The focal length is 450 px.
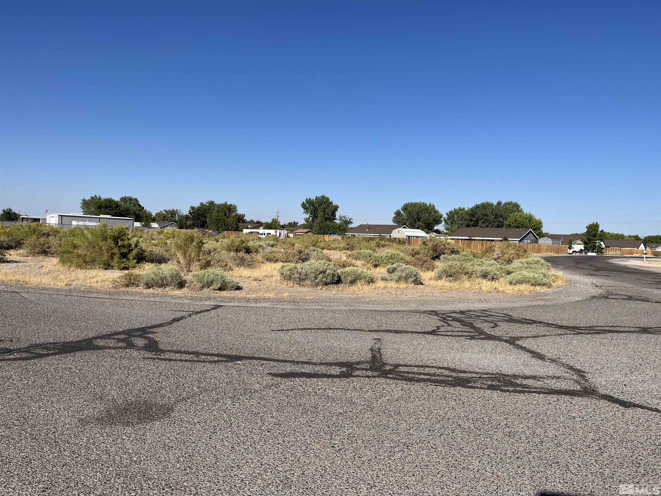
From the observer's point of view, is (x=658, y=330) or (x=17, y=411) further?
(x=658, y=330)

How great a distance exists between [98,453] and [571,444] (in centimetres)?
395

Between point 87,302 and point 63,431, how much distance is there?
798 centimetres

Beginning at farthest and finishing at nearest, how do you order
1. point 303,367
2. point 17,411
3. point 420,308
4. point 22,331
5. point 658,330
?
1. point 420,308
2. point 658,330
3. point 22,331
4. point 303,367
5. point 17,411

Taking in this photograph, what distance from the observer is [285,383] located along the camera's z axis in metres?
5.40

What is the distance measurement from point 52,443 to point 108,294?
9633 mm

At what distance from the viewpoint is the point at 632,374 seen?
6047mm

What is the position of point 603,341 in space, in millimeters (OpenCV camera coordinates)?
(4909, 1679, 8141)

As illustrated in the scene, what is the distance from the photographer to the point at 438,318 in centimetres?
1012

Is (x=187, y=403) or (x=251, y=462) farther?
(x=187, y=403)

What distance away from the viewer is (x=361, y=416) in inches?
175

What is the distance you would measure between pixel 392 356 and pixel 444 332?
7.58 ft

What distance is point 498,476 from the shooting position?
3391 mm

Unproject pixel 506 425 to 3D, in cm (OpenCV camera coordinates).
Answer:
(167, 168, 430)

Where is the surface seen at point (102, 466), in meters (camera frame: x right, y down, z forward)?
(-1.71, 1.64, 3.40)

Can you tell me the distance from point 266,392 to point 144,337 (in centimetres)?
345

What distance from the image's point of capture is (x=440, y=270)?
19234 mm

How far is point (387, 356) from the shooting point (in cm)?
671

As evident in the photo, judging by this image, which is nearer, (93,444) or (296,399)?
(93,444)

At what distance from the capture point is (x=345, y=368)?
6066 mm

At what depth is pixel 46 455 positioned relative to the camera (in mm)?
3543

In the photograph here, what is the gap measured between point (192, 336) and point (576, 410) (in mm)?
5782

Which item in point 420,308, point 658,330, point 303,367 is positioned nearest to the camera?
point 303,367
